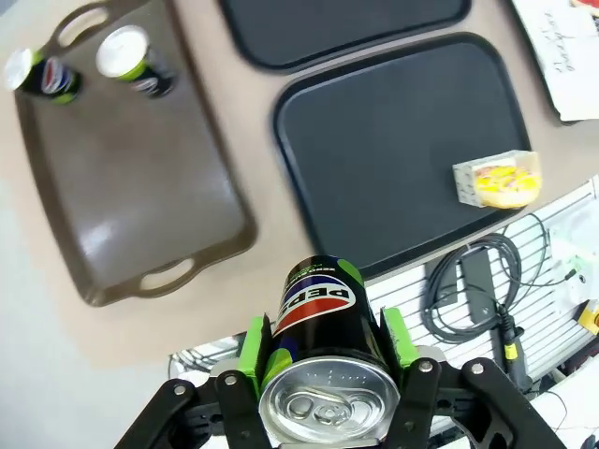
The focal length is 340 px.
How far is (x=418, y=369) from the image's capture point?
3.83 inches

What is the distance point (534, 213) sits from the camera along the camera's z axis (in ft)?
1.929

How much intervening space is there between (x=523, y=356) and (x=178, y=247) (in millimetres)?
738

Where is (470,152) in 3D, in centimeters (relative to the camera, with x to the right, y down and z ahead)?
(22.9, -10.2, 40.8)

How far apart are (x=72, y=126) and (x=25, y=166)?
11.5cm

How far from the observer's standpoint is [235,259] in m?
0.431

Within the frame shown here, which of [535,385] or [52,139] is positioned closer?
[52,139]

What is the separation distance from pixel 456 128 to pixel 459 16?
0.165 metres

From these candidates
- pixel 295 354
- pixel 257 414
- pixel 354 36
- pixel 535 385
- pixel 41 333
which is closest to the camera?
pixel 257 414

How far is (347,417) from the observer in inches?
4.02

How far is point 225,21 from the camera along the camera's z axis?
0.367m

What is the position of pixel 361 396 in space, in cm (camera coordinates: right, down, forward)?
(2.0, 5.5, 10.1)

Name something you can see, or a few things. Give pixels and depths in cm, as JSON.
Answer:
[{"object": "Pepsi can", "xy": [318, 310], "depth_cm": 13.6}]

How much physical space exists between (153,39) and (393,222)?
0.396m

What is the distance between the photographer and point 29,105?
37.0 centimetres

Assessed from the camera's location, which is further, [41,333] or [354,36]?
[41,333]

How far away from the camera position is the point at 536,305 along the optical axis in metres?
0.629

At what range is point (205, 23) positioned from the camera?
0.368m
